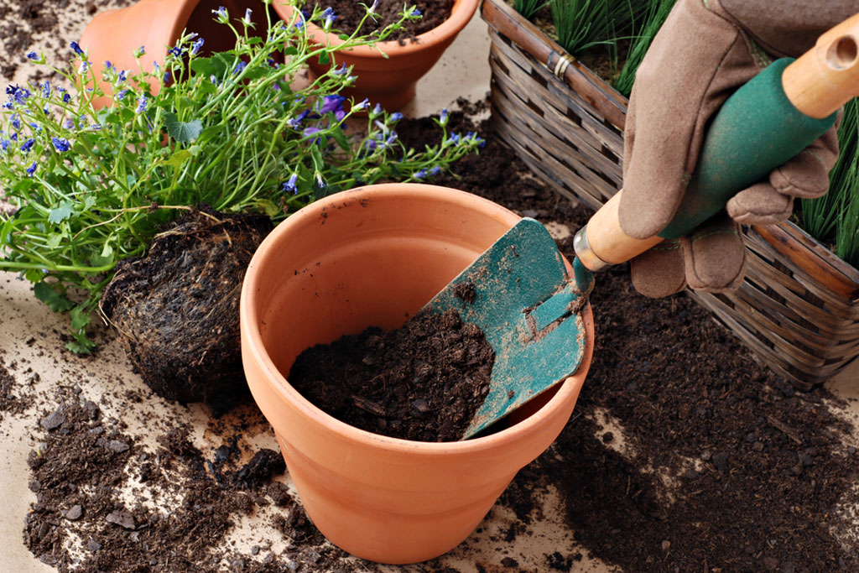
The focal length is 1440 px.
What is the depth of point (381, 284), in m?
0.703
